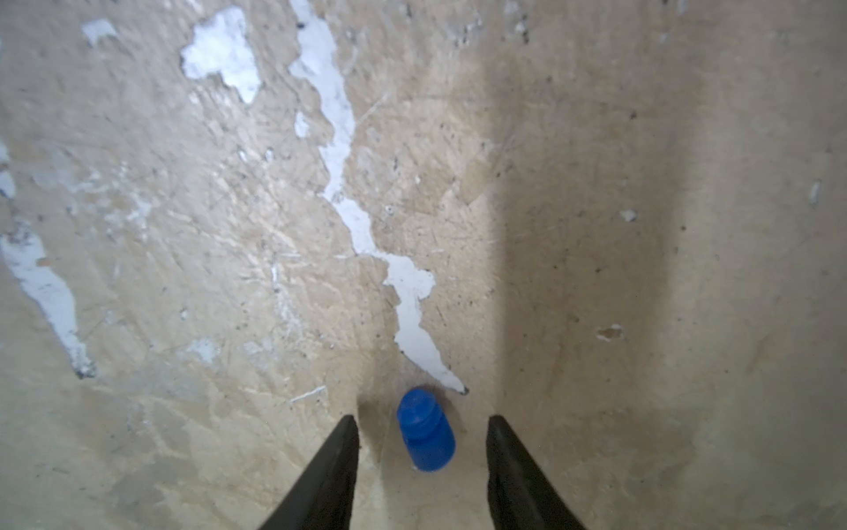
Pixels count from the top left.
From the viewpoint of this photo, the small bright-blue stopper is 4 in away.
